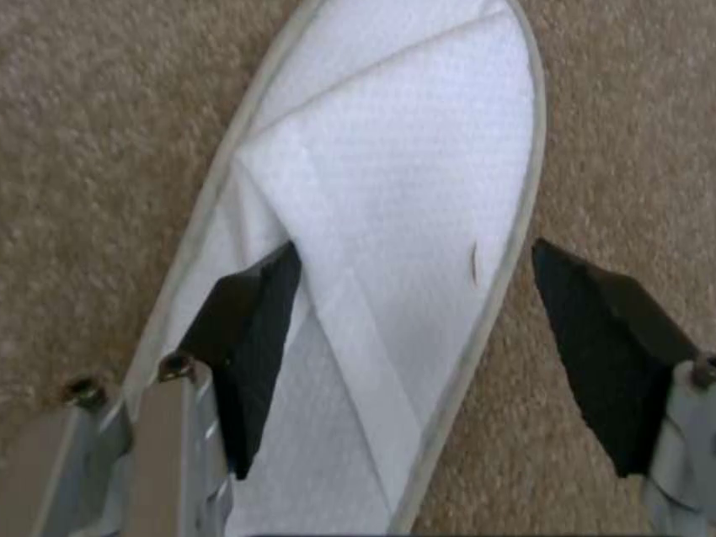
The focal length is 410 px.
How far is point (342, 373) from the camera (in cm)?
13.5
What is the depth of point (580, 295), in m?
0.103
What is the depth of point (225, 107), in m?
0.157
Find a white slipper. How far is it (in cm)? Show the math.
Pixel: (382, 148)
Edges: (201, 190), (498, 310)
Apparent size = sqrt((498 - 201)^2 + (310 - 190)^2) = 320 px
Physical size ≈ 11.5 cm
Depth = focal length * physical size / apparent size = 410 * 11.5 / 320 = 14.7 cm
